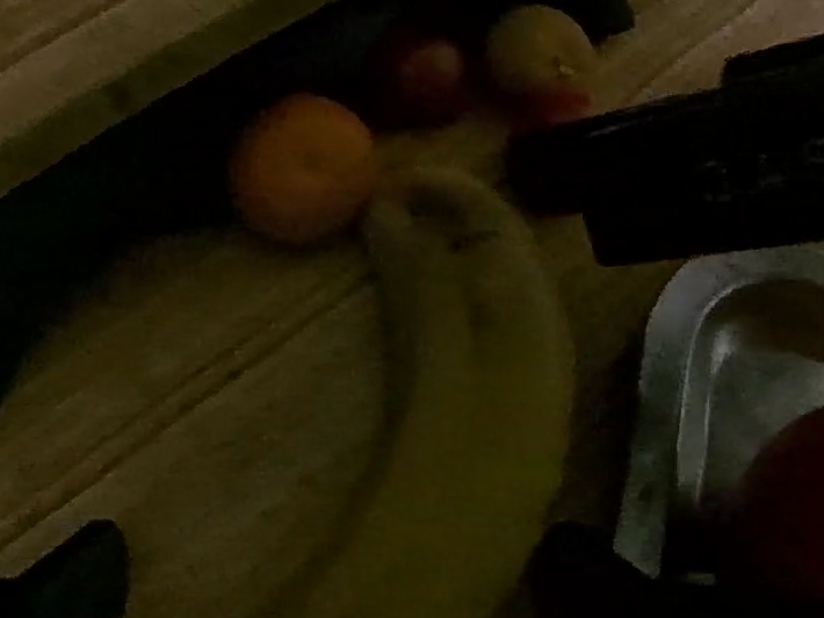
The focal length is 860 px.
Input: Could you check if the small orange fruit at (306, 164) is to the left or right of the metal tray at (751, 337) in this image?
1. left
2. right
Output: 1. left
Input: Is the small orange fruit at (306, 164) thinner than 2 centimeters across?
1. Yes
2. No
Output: 2. No
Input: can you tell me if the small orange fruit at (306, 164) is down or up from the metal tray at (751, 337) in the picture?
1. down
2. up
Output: 2. up
